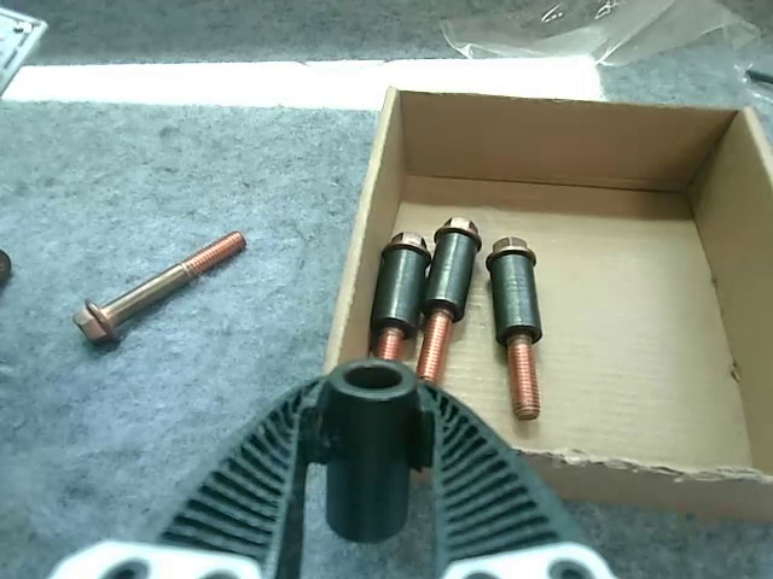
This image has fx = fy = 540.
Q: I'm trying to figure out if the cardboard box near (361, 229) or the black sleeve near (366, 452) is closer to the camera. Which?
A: The black sleeve is closer to the camera.
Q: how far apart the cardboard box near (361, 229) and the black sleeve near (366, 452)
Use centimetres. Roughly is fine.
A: Best guess: 9 centimetres.
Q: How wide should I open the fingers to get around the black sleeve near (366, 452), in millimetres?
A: About 23 millimetres across.
